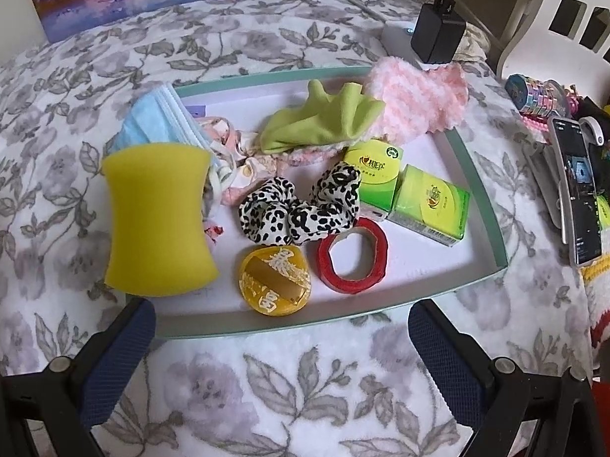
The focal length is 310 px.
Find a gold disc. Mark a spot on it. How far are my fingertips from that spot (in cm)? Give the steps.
Where the fingertips would meet: at (281, 294), depth ≈ 12.9 cm
Gold disc: at (274, 280), depth ≈ 20.8 cm
Ahead = object depth − fingertip depth = 20.8 − 12.9 = 7.9 cm
Right of the fingertips ≈ -0.5 cm
Down from the fingertips ≈ 1.2 cm
Total distance = √(ahead² + right² + down²) = √(7.9² + (-0.5)² + 1.2²) = 8.0 cm
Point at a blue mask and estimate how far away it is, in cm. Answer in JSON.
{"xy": [155, 119], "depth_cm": 21.7}
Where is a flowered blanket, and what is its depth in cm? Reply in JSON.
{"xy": [274, 406], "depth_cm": 18.5}
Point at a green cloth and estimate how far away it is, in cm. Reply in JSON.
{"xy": [318, 122], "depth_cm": 20.5}
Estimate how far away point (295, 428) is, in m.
0.177
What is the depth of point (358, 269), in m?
0.226
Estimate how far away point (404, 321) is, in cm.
20.9
